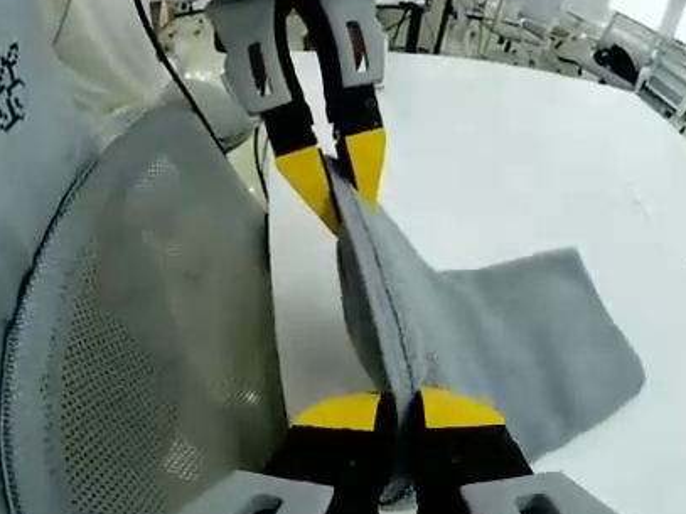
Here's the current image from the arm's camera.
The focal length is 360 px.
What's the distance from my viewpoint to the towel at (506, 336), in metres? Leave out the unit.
0.293

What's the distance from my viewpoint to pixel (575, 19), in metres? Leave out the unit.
2.535

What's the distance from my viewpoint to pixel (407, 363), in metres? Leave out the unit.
0.124

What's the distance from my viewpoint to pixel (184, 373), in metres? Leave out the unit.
0.208

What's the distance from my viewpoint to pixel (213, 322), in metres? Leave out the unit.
0.255

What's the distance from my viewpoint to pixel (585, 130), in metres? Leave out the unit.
0.578

